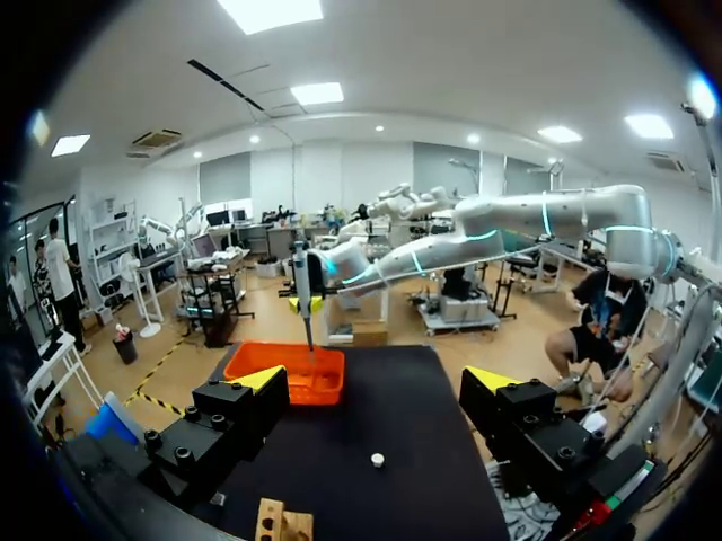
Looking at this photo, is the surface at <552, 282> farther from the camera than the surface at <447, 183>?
No.
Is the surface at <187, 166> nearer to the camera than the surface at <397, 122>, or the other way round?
surface at <397, 122>
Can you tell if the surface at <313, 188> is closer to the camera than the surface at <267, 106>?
No.
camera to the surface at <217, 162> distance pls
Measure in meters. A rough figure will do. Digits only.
4.5
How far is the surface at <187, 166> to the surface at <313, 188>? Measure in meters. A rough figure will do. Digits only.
3.5
